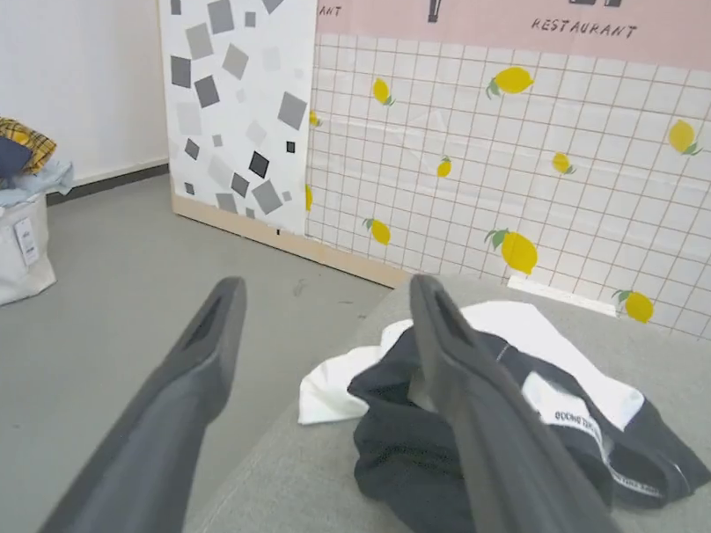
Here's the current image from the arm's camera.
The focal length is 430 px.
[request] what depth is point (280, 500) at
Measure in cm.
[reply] 29.1 cm
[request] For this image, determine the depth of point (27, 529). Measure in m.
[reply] 0.559 m
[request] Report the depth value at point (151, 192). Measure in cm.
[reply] 171.6 cm
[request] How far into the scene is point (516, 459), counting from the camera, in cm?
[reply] 7.2 cm
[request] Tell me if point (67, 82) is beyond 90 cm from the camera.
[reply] Yes
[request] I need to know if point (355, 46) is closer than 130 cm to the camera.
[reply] Yes
